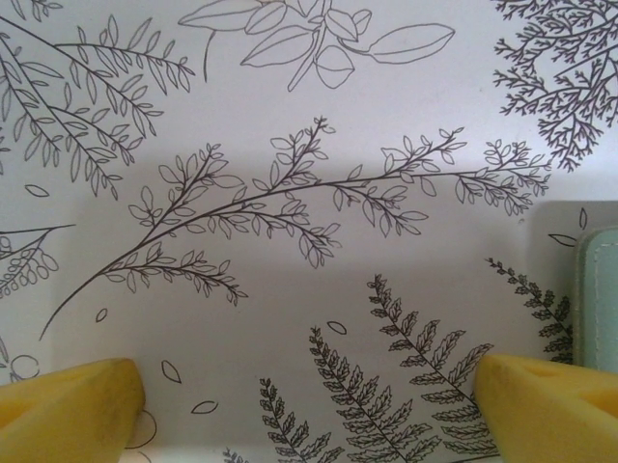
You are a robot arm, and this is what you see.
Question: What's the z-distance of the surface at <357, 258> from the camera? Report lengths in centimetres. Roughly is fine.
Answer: 9 centimetres, roughly.

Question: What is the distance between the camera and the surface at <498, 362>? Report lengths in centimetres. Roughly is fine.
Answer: Around 9 centimetres.

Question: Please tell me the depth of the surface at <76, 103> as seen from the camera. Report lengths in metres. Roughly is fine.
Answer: I'd estimate 0.09 metres.

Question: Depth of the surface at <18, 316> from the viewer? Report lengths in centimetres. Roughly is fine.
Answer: About 9 centimetres from the camera.

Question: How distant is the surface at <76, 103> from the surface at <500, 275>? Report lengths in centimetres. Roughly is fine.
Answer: approx 11 centimetres

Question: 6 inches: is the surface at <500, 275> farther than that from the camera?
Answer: Nope

